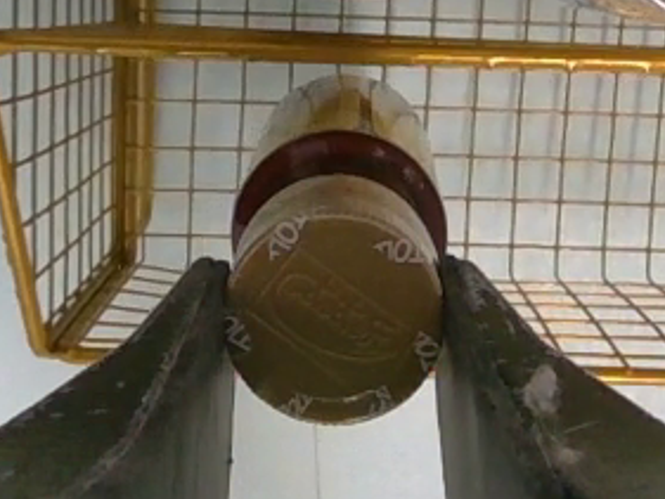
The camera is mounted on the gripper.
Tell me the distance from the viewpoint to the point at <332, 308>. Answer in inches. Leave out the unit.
5.0
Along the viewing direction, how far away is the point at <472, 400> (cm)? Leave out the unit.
11.6
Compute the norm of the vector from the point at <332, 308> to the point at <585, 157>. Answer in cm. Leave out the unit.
21.6
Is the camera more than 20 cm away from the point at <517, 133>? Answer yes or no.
Yes.
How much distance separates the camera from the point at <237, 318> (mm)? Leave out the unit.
129
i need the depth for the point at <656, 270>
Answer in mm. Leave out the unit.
335
